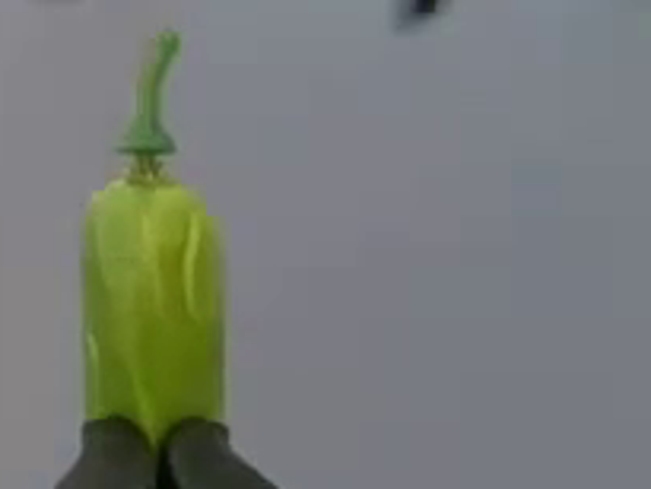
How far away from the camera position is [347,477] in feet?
0.91

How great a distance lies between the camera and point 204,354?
0.11 metres

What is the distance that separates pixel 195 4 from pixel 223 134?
5.2 cm

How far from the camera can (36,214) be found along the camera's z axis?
304 mm

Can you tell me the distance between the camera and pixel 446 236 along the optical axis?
0.31 metres

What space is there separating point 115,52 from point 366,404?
0.460ft

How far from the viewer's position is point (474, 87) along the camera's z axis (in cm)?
33.6

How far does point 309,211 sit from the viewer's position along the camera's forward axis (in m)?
0.31

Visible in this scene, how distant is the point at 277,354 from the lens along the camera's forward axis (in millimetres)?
290

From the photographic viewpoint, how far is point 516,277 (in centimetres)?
30.7

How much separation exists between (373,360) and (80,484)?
0.21 meters

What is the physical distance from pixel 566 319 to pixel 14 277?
0.15 metres

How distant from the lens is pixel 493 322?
300 mm

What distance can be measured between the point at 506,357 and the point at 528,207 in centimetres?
4.7

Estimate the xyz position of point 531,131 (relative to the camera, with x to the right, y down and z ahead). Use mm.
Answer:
(58, -33, 329)

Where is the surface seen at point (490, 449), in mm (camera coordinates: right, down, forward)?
(41, 53, 283)

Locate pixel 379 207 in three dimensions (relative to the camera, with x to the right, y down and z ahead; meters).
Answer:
(0.014, -0.010, 0.314)

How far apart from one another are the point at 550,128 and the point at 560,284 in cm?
5.1
